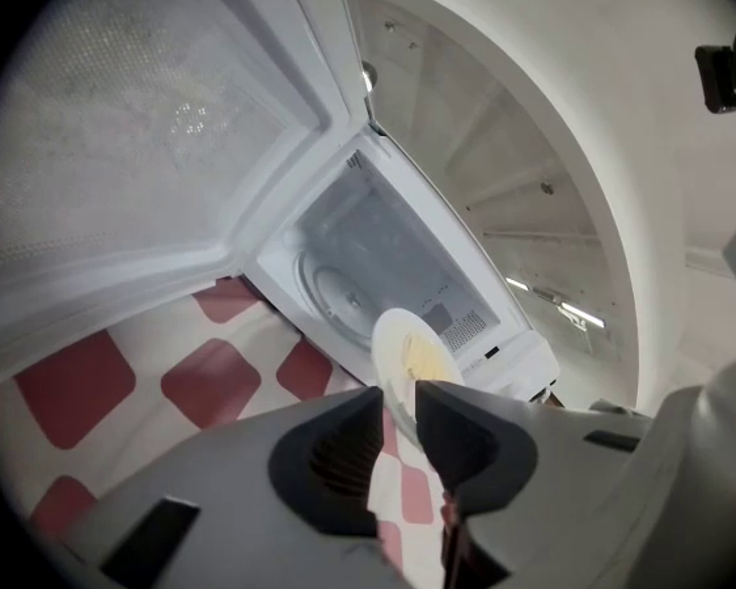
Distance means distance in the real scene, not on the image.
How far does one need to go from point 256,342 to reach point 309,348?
76 mm

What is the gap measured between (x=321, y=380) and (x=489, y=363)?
22.8 centimetres

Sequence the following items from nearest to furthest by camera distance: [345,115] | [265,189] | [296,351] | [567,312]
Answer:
1. [345,115]
2. [265,189]
3. [296,351]
4. [567,312]

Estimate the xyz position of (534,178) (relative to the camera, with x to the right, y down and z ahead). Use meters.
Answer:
(2.440, -1.739, 2.039)

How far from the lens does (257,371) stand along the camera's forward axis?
186 mm

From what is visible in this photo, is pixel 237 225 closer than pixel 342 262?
Yes

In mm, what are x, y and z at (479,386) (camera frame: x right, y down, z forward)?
(146, 126, 225)

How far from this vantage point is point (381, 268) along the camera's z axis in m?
0.472

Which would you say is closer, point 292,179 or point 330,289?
point 292,179

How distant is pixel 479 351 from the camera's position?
237 millimetres

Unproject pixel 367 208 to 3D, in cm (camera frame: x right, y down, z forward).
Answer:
(-0.4, -19.4, 42.4)

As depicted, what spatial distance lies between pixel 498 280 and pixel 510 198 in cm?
399.5

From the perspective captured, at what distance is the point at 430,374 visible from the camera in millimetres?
149

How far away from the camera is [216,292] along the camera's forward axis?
0.664ft

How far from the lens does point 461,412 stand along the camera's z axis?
68 mm

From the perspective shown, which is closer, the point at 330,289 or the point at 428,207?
the point at 428,207

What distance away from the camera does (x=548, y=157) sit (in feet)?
5.208

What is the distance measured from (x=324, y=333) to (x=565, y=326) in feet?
18.653

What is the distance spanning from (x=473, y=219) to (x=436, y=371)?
541.2 centimetres

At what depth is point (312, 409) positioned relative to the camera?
0.080 m

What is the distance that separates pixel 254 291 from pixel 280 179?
157 millimetres

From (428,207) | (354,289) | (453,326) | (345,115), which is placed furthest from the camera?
(354,289)

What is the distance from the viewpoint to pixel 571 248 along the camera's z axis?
2200mm
